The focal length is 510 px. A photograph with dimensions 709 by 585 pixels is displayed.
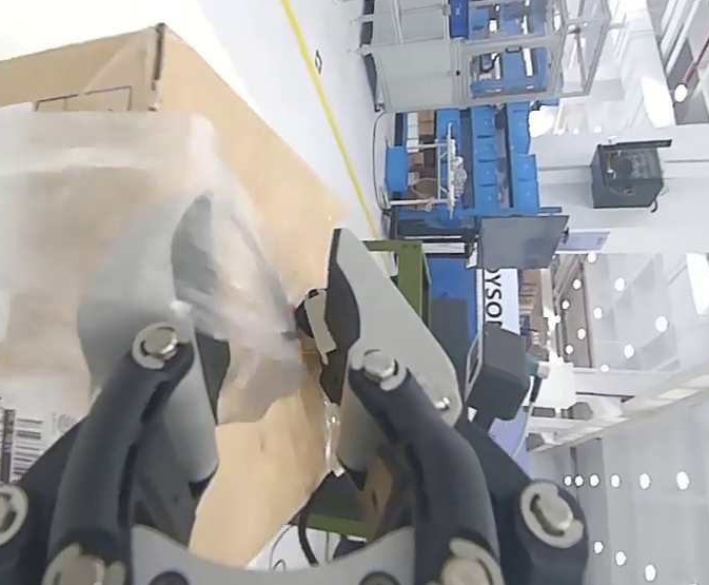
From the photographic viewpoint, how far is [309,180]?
362 mm

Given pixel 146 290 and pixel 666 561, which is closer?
pixel 146 290

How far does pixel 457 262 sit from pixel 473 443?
5.123 meters

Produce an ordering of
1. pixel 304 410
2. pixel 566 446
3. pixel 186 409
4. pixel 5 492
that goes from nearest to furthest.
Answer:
pixel 5 492 < pixel 186 409 < pixel 304 410 < pixel 566 446

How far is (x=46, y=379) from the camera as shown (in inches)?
6.84

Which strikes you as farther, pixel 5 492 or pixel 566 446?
pixel 566 446

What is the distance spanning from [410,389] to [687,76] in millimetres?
7025

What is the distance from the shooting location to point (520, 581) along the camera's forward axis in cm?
7.2

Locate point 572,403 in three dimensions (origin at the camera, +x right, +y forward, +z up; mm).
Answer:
(2729, 6890, -1379)

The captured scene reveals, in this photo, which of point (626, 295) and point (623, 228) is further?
point (626, 295)

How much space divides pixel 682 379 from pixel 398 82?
444.1cm

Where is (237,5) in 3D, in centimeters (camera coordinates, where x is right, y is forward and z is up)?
(-47.9, 195.2, 120.0)

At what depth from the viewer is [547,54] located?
4.304m

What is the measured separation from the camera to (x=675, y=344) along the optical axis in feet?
20.685

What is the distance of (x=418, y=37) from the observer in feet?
12.641

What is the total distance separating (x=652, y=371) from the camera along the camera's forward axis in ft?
21.564

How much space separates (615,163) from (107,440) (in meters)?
5.486

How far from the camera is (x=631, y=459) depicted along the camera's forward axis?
7271 millimetres

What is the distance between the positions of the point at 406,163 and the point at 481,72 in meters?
1.048

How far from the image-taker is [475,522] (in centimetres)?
7.2

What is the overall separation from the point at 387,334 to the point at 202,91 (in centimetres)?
15.5

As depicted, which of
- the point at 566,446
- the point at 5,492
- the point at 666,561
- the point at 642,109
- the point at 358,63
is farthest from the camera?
the point at 566,446

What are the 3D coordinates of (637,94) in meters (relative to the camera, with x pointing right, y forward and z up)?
(3.032, 5.554, 2.118)
